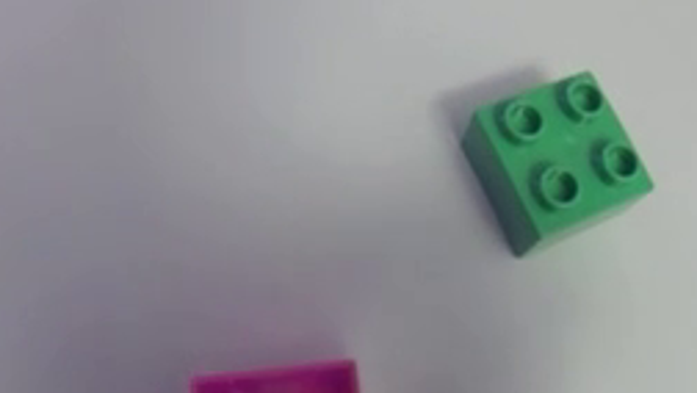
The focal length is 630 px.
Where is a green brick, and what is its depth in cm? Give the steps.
Position in the image: (551, 150)
Opposite edges: (522, 91), (587, 226)
Apparent size = sqrt((587 - 522)**2 + (226 - 91)**2) = 150 px
True size ~ 3.2 cm
Distance = focal length * true size / apparent size = 630 * 3.2 / 150 = 13.4 cm
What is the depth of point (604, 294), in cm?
14.2
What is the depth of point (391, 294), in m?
0.14
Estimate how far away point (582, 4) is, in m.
0.16
